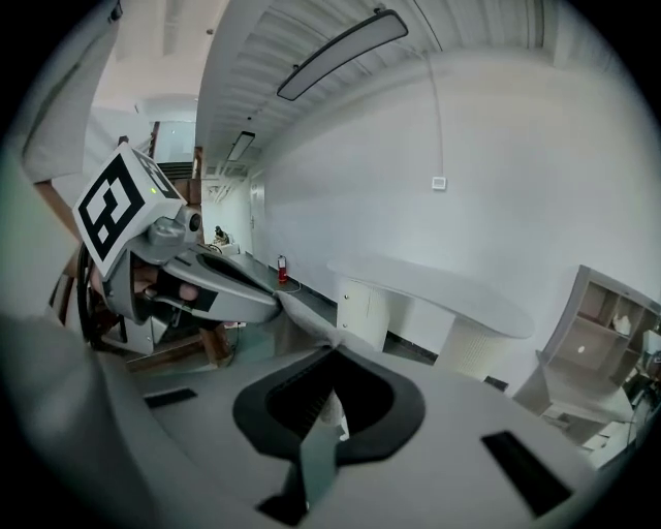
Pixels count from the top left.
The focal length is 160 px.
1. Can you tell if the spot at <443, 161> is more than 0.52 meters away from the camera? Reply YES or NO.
YES
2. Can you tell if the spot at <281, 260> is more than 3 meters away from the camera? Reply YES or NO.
NO
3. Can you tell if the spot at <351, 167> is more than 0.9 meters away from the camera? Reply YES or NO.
YES
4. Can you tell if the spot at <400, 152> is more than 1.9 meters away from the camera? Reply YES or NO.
NO
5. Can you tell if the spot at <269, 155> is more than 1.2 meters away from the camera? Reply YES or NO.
YES
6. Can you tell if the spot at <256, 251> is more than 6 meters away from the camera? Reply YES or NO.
NO
